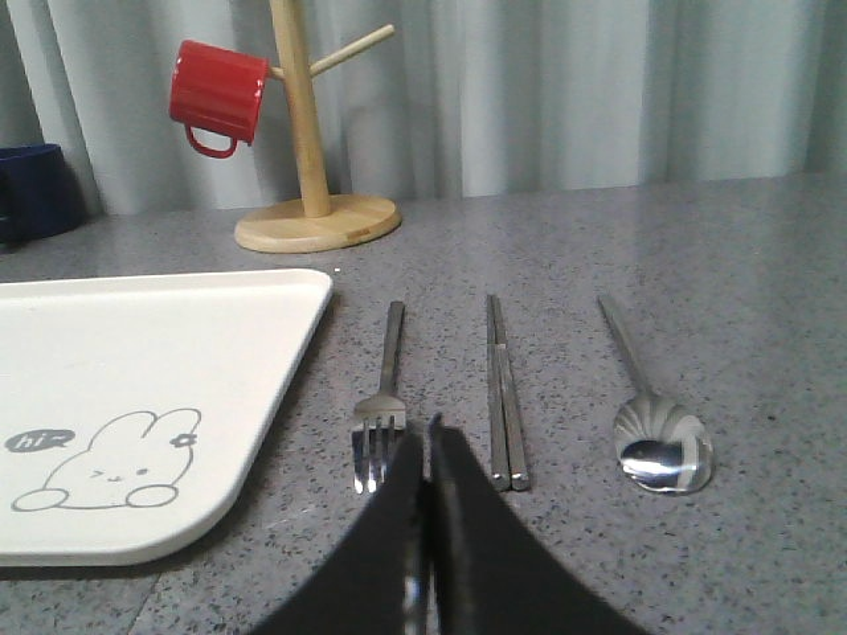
(1) If you widened the canvas to add room next to the handle at pixel 610,307 on the side away from the fork at pixel 380,413, which edge would you extend, right or left?
Solution: right
(2) Would a block dropped immediately to the image-left of the handle at pixel 610,307 crowd the space between the handle at pixel 610,307 and the fork at pixel 380,413?
Solution: yes
